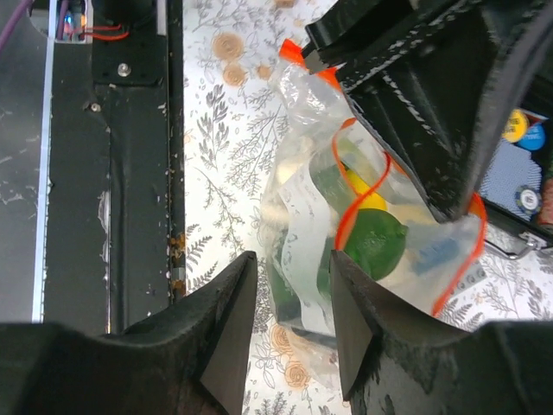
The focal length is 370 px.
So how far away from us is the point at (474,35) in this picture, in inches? Roughly 5 inches from the viewpoint.
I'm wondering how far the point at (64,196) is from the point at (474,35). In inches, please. Looks like 16 inches.
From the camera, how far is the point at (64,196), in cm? About 40 centimeters.
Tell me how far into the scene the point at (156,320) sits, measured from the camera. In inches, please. 3 inches or so.
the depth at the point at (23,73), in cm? The point at (23,73) sits about 42 centimeters away.
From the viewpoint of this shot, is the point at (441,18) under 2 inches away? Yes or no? no
